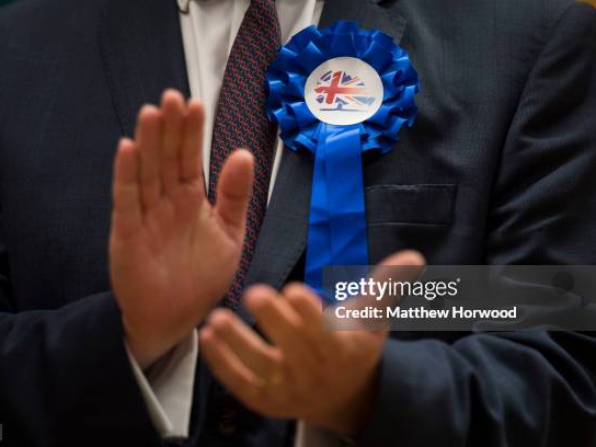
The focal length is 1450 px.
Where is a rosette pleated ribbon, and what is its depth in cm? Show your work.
Pixel: (336, 138)
Endpoints: (321, 294), (345, 22)
Apparent size = √((345 − 321)² + (294 − 22)²) = 273 px
True size ≈ 18.3 cm
Distance = focal length × true size / apparent size = 1450 × 18.3 / 273 = 97.2 cm
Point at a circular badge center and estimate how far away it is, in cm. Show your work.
Pixel: (343, 91)
Endpoints: (304, 94), (382, 89)
Apparent size = √((382 − 304)² + (94 − 89)²) = 78 px
True size ≈ 5.4 cm
Distance = focal length × true size / apparent size = 1450 × 5.4 / 78 = 100.4 cm
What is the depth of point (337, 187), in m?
0.961
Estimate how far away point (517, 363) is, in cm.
90.5
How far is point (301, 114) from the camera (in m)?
0.973
